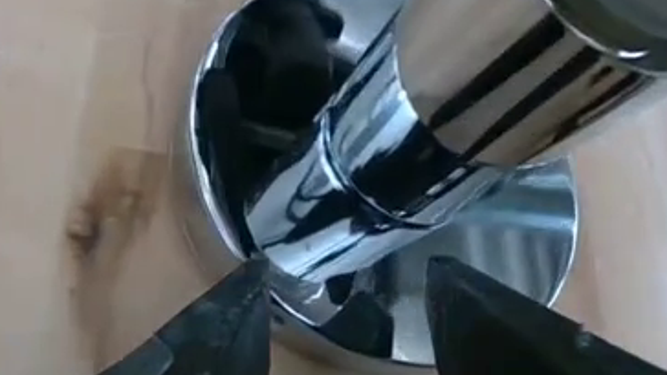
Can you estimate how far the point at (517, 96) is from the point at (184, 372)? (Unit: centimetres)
5.5 cm

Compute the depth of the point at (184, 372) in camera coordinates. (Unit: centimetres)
6.7 cm

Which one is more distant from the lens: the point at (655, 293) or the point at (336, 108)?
The point at (655, 293)

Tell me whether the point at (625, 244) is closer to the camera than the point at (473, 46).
No

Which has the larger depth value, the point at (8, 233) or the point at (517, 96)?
The point at (8, 233)

